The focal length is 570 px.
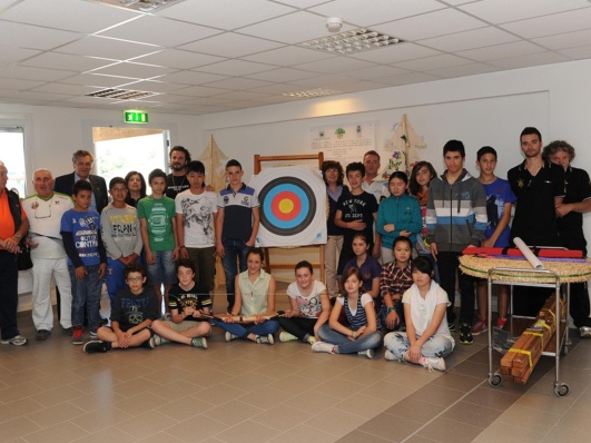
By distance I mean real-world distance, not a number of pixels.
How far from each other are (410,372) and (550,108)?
3025mm

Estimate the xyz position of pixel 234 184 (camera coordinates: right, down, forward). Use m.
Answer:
(-0.63, -0.38, 5.83)

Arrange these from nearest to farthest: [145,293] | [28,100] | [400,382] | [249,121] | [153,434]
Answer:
[153,434]
[400,382]
[145,293]
[28,100]
[249,121]

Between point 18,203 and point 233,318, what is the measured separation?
7.60 ft

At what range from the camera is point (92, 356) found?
4.88 m

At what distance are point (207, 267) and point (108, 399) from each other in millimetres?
2026

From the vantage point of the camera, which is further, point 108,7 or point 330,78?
point 330,78

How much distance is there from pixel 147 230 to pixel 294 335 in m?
1.81

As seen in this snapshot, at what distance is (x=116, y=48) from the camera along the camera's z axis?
439 centimetres

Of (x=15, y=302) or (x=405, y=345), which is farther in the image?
(x=15, y=302)

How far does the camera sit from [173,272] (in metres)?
5.68

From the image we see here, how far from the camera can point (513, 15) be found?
12.6 ft

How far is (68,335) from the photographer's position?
18.5 feet

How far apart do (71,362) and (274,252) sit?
3836 mm

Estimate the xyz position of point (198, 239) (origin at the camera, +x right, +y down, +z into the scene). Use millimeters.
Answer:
(-972, 184, 5666)

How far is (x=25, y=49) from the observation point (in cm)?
430

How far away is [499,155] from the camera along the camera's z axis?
6016mm

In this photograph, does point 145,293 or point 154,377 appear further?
point 145,293

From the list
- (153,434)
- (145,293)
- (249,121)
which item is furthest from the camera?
(249,121)

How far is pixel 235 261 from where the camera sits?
19.4 feet

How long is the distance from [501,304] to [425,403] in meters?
2.19

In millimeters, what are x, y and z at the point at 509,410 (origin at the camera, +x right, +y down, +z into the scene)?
(1326, 1171, 3541)

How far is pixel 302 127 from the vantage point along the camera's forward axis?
308 inches
